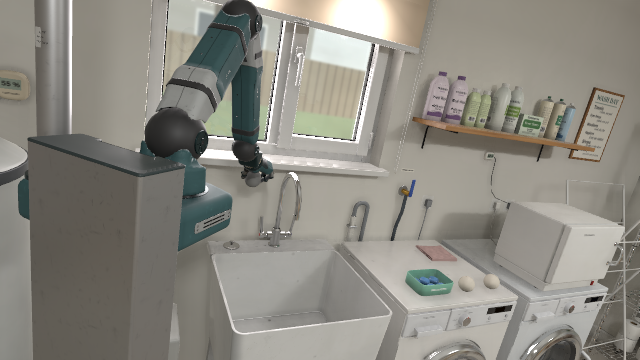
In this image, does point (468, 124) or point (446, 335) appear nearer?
point (446, 335)

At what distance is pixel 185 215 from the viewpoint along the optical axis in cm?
65.0

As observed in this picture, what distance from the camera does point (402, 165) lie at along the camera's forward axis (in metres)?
1.866

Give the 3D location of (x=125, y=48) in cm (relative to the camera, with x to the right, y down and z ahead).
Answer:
(-65.7, -44.4, 124.9)

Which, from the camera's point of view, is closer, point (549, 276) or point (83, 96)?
point (83, 96)

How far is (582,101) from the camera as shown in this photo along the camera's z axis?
226.3 cm

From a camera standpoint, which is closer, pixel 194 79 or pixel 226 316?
pixel 194 79

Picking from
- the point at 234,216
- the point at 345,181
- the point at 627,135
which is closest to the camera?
the point at 234,216

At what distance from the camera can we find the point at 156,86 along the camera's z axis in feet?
4.582

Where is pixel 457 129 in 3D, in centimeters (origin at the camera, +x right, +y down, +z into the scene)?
(60.3, -22.2, 162.2)

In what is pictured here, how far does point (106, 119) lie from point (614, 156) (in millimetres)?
3079

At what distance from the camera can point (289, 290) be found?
1.648m

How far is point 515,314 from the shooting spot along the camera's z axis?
1666 mm

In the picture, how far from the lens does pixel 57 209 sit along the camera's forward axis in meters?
0.588

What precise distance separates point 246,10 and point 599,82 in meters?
2.378

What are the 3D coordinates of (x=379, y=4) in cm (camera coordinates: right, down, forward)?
(24.7, -73.0, 153.8)

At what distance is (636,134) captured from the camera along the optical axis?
8.531 ft

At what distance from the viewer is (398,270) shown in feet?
5.354

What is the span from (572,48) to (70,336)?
8.413 ft

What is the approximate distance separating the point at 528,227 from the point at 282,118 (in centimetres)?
124.4

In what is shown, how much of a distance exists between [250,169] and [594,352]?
3.124 m

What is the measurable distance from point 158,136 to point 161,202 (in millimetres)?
167

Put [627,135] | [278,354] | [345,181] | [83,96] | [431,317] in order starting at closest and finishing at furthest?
[278,354], [83,96], [431,317], [345,181], [627,135]
